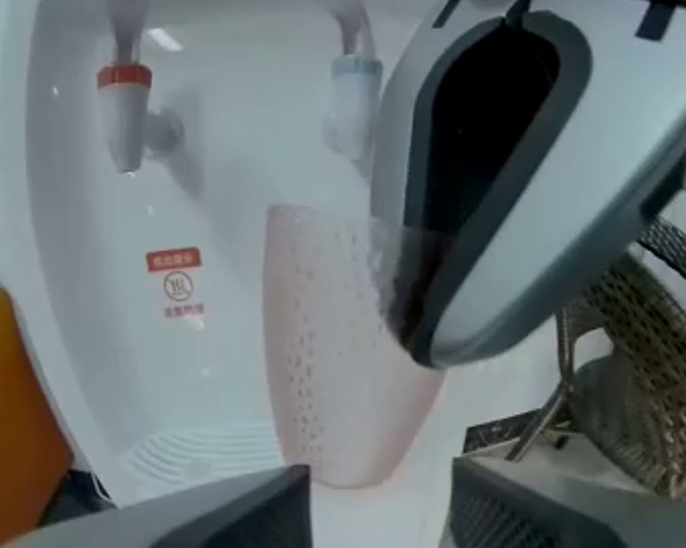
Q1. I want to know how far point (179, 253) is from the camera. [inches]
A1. ~7.0 in.

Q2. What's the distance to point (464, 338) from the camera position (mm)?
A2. ~74 mm.

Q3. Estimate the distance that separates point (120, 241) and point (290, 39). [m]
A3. ~0.149 m.

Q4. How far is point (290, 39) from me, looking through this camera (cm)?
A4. ~15.3 cm.

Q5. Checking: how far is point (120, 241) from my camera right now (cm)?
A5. ~16.6 cm.

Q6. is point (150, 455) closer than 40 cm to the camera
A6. Yes.

